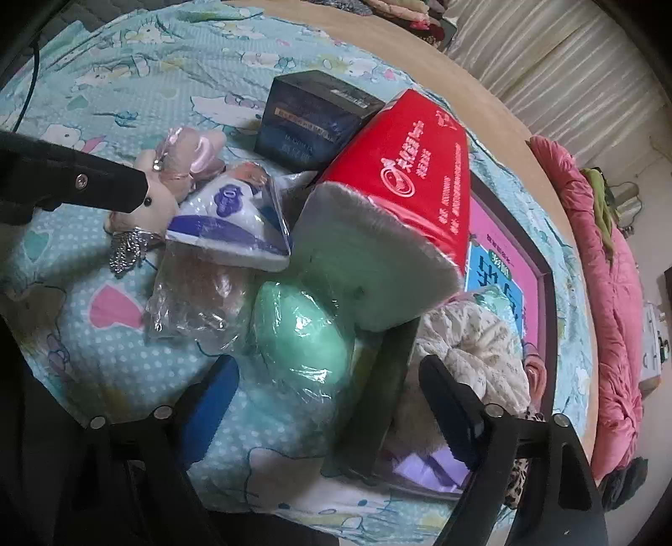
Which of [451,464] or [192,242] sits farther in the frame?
[451,464]

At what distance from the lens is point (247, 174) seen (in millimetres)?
109

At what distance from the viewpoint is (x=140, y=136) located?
142 mm

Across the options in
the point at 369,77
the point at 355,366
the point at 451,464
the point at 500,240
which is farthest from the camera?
the point at 369,77

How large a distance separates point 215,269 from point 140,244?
0.059m

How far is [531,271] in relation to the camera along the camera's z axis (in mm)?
291

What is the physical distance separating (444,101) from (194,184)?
52.1 cm

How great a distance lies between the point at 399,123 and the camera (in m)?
0.123

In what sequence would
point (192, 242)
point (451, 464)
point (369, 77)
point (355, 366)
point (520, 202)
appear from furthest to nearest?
point (520, 202), point (369, 77), point (355, 366), point (451, 464), point (192, 242)

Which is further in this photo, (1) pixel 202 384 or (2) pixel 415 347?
(2) pixel 415 347

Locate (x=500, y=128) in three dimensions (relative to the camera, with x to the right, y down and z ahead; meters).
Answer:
(0.559, -0.526, 0.600)

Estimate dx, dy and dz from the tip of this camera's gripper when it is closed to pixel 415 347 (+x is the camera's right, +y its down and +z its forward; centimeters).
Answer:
(4.4, -0.4, 0.2)

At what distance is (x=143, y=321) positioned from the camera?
0.112 m

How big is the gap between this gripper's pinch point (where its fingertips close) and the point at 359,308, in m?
0.033

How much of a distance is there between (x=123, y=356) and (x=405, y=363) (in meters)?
0.151

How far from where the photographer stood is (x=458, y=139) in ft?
0.505

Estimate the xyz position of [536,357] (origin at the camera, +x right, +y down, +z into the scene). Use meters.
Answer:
(0.181, 0.061, 0.170)

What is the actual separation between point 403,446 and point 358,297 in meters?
0.082

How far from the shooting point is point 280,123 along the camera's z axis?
16.7cm

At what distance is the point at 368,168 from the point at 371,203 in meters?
0.019

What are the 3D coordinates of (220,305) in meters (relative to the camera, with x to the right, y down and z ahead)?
(-0.048, 0.008, 0.105)

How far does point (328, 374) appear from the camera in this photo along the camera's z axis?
0.388 ft

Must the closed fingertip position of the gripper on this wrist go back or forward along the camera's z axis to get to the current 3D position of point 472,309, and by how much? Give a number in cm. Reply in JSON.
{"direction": "forward", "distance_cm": 2.5}

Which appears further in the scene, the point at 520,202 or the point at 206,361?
the point at 520,202

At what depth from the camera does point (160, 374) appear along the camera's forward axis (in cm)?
10.8

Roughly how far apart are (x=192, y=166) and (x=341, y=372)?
14.5 cm

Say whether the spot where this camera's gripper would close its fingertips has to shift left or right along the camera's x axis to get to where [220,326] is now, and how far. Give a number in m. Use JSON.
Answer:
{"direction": "left", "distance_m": 0.051}
